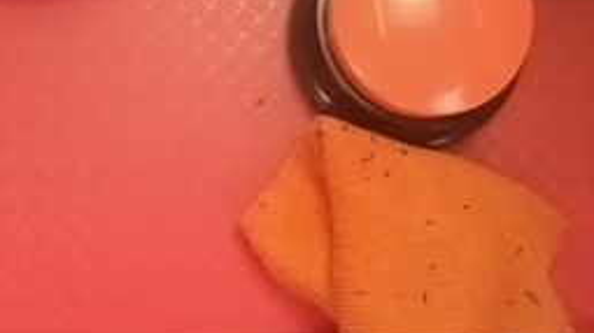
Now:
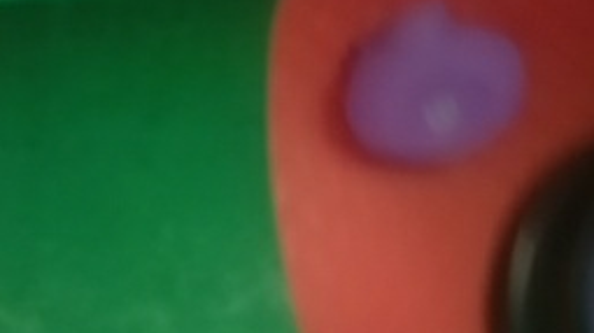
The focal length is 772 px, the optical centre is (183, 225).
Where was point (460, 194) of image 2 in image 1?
out of view
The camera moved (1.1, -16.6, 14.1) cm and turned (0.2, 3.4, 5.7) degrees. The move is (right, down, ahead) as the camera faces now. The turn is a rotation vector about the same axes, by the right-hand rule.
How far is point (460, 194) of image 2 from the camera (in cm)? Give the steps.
In image 1: out of view, so can't triangulate
Depth by eye ≈ 16.4 cm
